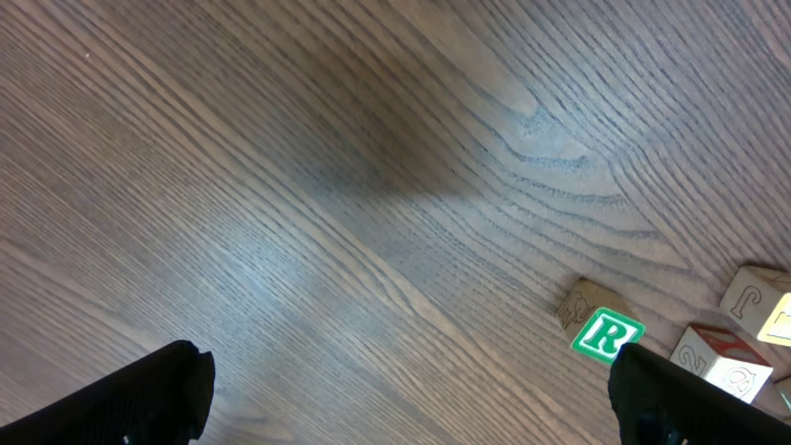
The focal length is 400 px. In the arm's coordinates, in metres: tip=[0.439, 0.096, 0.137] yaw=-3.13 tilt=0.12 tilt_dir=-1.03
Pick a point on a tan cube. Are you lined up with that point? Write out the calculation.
Tan cube: at (757, 300)
Going straight down, the gripper lands at: (410, 197)
Error right in the picture ≈ 0.185 m
Error up in the picture ≈ -0.046 m
Picture right, in the arm's axes = (cos(yaw), sin(yaw)) = (cos(-3.13), sin(-3.13)) = (-1.000, -0.012)
Picture up, in the arm's axes = (-sin(yaw), cos(yaw)) = (0.012, -1.000)
Move = error right × picture right + error up × picture up = 0.185 × (-1.000, -0.012) + (-0.046) × (0.012, -1.000) = (-0.186, 0.044) m
Goal = tip + move = (0.439, 0.096) + (-0.186, 0.044) = (0.253, 0.140) m
Distance to move = √((-0.186)² + 0.044²) = 0.191 m
Lined up (within 0.02 m)? 0.191 ≥ 0.02, so no
